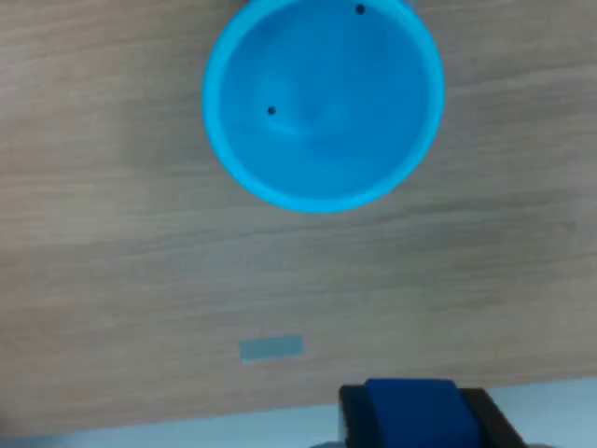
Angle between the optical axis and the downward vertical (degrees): 32
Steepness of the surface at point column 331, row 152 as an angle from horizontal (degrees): 89
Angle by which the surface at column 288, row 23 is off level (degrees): 16
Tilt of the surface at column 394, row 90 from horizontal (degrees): 83
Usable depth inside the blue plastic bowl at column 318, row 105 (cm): 7.0
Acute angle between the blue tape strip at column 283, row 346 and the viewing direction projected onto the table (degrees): 85
